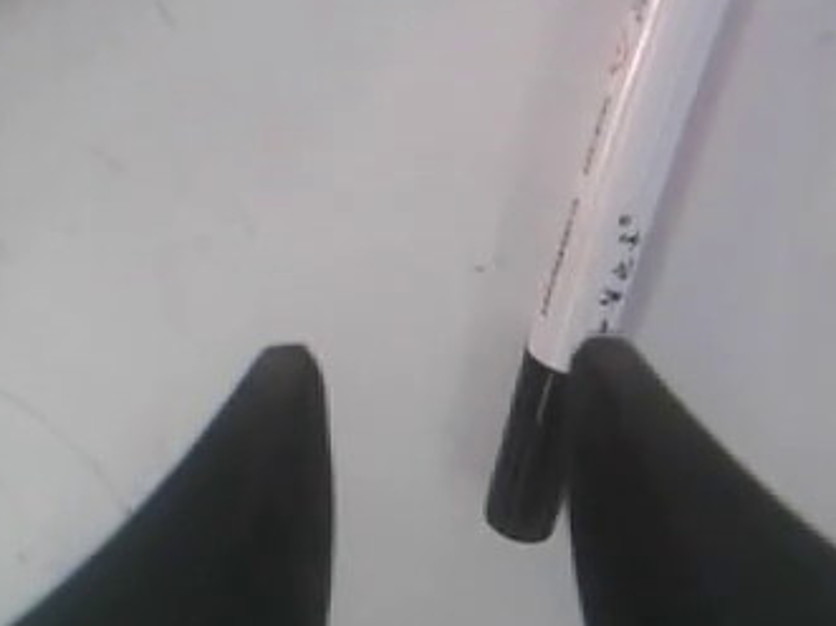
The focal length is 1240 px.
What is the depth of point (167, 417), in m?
0.24
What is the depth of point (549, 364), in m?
0.22
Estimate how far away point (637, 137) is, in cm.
21.6
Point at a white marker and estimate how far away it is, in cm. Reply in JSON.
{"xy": [655, 69], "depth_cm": 21.3}
